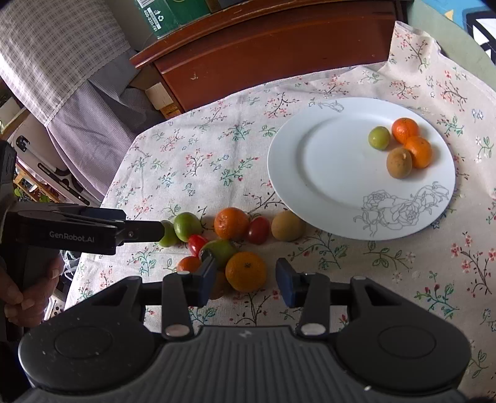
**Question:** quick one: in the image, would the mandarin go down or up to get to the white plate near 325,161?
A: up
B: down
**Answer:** A: up

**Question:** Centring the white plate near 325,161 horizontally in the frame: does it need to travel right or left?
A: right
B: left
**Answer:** B: left

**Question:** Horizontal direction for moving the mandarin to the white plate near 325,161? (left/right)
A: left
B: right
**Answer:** B: right

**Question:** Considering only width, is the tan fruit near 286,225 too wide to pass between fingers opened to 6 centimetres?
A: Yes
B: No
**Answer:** B: No

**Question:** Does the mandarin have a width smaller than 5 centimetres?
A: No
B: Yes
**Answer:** B: Yes

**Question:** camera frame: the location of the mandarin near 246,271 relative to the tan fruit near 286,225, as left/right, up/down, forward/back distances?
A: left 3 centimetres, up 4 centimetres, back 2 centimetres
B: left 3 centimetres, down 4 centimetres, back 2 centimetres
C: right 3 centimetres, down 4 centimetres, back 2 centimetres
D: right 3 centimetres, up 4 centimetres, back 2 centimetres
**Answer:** B: left 3 centimetres, down 4 centimetres, back 2 centimetres

